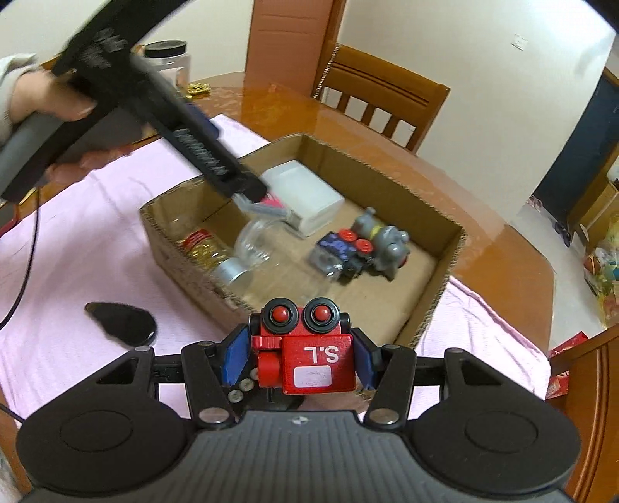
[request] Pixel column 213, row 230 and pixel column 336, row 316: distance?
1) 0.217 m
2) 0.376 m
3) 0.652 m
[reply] 1) 0.217 m
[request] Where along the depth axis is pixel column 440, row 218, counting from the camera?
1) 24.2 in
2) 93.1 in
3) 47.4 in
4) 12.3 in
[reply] 4) 12.3 in
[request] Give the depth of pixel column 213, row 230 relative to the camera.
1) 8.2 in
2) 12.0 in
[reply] 2) 12.0 in
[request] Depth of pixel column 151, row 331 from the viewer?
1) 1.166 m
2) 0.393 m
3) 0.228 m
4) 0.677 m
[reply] 3) 0.228 m
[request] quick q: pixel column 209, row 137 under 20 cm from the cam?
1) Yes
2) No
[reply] 1) Yes
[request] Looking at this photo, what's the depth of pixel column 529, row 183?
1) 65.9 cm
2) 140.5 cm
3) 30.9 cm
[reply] 2) 140.5 cm
